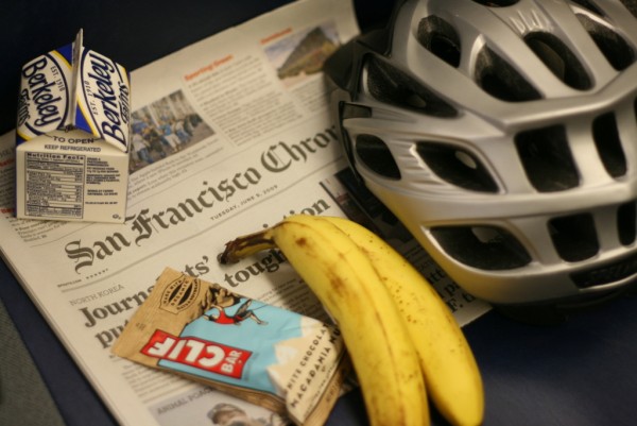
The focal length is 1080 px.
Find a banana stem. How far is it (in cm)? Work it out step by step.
Position in the image: (246, 246)
Opposite edges: (218, 258), (271, 236)
Size in pixels = √((271 - 218)² + (258 - 236)²) = 57 px
Actual size ≈ 3.2 cm
Depth = focal length · actual size / size in pixels = 1080 · 3.2 / 57 = 60.6 cm
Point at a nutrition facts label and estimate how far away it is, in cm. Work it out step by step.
Position in the image: (54, 185)
Opposite edges: (52, 153), (56, 216)
Size in pixels = √((56 - 52)² + (216 - 153)²) = 63 px
Actual size ≈ 3.5 cm
Depth = focal length · actual size / size in pixels = 1080 · 3.5 / 63 = 60.0 cm
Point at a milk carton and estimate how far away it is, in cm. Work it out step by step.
Position in the image: (73, 137)
Opposite edges: (69, 220), (80, 31)
Size in pixels = √((80 - 69)² + (220 - 31)²) = 189 px
Actual size ≈ 10.5 cm
Depth = focal length · actual size / size in pixels = 1080 · 10.5 / 189 = 60.0 cm
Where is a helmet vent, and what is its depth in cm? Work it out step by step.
Position in the image: (482, 246)
Opposite edges: (431, 234), (530, 258)
Size in pixels = √((530 - 431)² + (258 - 234)²) = 102 px
Actual size ≈ 5.3 cm
Depth = focal length · actual size / size in pixels = 1080 · 5.3 / 102 = 56.1 cm
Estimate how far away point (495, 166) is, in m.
0.546
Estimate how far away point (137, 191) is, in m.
0.639
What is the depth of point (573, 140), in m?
0.543
